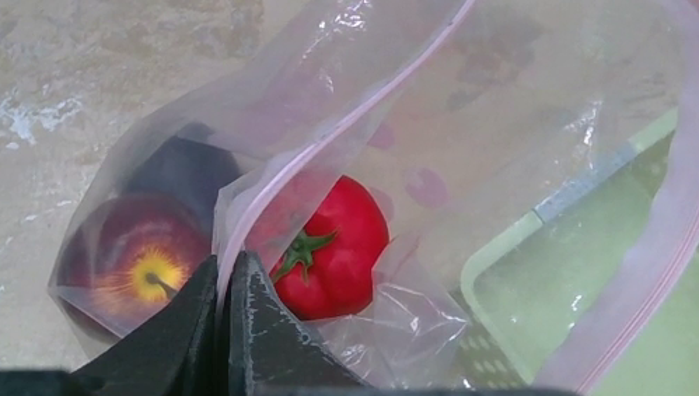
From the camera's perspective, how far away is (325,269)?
291 mm

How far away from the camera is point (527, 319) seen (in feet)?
1.378

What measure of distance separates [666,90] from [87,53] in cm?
44.6

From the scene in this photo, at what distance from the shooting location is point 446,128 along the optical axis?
0.452m

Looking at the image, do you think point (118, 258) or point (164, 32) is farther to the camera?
point (164, 32)

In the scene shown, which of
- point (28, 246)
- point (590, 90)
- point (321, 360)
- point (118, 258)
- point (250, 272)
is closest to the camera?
point (321, 360)

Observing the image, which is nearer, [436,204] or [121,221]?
[121,221]

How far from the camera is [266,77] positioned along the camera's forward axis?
0.420 metres

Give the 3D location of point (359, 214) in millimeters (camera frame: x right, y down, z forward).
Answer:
(4, 8, 301)

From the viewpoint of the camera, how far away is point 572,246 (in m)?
0.443

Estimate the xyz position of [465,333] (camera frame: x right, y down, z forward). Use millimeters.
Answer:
(65, 78, 364)

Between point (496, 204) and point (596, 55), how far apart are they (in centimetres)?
16.6

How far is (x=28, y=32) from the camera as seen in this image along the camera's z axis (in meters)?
0.401

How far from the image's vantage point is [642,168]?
18.14 inches

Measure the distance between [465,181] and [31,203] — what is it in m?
0.297

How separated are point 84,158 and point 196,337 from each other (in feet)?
1.103

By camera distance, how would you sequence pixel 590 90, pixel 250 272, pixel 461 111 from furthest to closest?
pixel 590 90 → pixel 461 111 → pixel 250 272

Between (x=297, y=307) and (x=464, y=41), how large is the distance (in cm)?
28.1

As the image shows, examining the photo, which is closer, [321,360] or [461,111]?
[321,360]

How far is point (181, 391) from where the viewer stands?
68 mm

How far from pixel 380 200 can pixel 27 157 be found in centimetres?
24.1

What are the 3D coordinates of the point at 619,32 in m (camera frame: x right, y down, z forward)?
(0.216, -0.134, 0.510)

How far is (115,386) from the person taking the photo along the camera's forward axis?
68mm
